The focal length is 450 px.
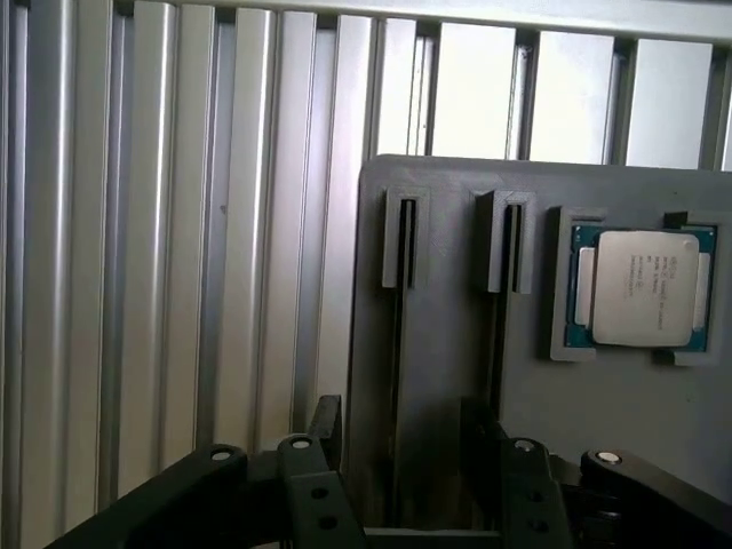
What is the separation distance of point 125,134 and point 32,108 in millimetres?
38

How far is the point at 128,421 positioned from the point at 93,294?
0.179 feet

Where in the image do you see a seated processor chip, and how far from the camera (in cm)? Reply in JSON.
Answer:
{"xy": [643, 286], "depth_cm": 16.3}

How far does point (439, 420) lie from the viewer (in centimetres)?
17.9

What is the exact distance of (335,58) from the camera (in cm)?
18.0

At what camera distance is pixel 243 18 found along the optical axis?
0.581ft

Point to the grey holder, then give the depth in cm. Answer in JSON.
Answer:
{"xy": [458, 343], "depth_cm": 17.8}

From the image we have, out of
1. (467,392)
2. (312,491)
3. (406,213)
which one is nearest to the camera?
(312,491)

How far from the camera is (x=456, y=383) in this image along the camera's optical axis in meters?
0.179

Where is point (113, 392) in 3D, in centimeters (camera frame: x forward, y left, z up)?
(18.7, 10.5, -4.7)

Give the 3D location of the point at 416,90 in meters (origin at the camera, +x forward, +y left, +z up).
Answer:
(0.181, -0.021, 0.076)

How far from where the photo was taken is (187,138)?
18.0 cm

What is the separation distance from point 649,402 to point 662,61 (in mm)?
137

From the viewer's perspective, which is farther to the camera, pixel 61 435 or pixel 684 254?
pixel 61 435

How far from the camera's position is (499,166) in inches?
6.88

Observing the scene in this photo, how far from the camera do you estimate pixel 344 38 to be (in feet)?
0.584

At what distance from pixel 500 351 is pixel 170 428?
13.7 centimetres

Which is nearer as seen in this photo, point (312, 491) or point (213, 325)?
point (312, 491)

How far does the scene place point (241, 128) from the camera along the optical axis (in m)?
0.180
